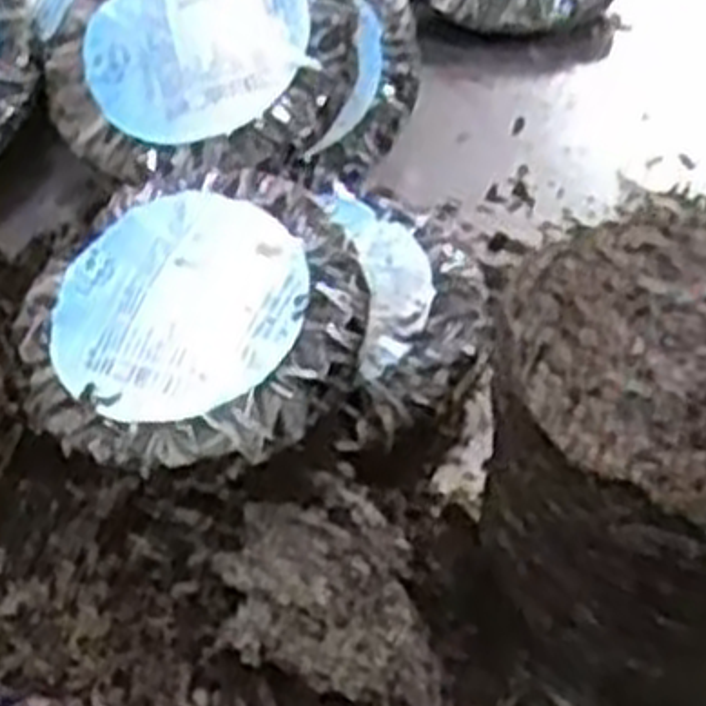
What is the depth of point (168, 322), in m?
0.790
